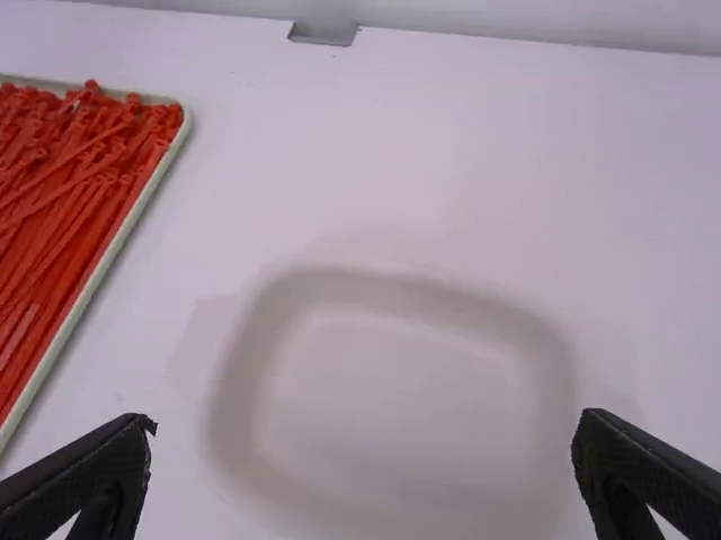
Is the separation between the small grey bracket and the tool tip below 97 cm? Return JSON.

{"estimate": true}

